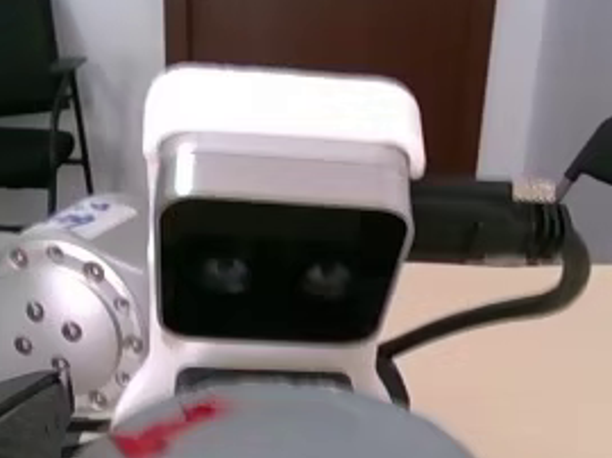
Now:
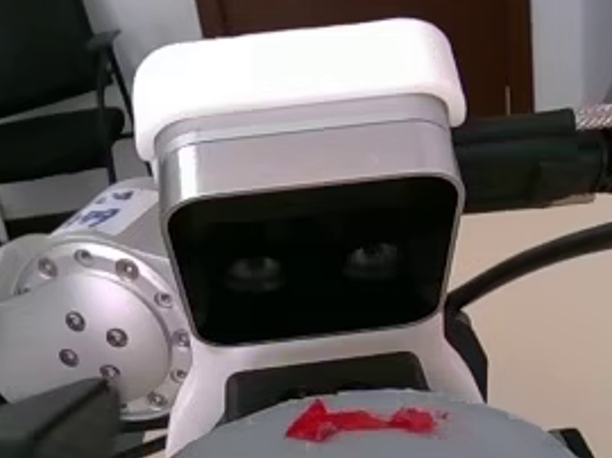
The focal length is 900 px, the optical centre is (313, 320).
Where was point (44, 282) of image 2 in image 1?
[12, 271]
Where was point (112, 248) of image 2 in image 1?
[83, 249]
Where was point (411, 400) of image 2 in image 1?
moved
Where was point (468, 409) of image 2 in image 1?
moved
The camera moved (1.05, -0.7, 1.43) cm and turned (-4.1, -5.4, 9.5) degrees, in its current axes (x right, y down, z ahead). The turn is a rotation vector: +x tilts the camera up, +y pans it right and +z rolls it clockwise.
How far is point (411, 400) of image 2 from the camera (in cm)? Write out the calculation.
Match in image 1: it moved, so can't triangulate
Estimated depth ≈ 9.9 cm
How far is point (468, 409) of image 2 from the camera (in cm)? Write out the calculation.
Match in image 1: it moved, so can't triangulate
Estimated depth ≈ 9.9 cm
